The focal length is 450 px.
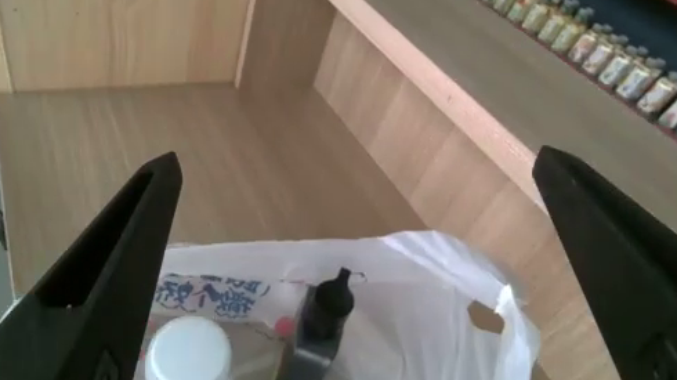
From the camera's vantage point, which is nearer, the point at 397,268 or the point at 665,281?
the point at 665,281

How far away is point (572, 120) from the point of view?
0.346 meters

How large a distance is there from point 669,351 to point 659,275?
0.49 inches

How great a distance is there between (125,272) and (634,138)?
0.385 meters

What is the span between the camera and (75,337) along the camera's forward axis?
67mm

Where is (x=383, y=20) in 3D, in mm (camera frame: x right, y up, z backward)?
(38, 144, -384)

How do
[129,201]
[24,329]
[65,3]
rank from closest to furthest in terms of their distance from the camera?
[24,329]
[129,201]
[65,3]

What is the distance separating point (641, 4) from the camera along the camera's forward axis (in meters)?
2.063

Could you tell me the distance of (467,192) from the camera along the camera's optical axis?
1.769ft

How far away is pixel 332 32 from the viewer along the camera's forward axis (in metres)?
0.716

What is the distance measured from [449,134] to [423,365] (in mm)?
290

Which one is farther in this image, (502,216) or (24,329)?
(502,216)

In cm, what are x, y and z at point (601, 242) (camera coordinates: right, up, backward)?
(5.4, -1.1, -9.5)

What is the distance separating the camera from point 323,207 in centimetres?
57.3

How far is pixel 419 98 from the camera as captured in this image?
0.584 m

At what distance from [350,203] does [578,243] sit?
1.606 ft

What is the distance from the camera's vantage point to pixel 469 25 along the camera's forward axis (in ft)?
1.417

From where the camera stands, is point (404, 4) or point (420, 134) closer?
point (404, 4)

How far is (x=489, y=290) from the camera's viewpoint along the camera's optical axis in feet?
1.030

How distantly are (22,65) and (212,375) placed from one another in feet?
1.749

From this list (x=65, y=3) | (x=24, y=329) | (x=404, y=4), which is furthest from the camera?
(x=65, y=3)

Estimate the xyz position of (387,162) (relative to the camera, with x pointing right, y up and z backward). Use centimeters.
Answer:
(6.9, 3.9, -64.8)

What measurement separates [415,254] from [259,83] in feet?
1.560
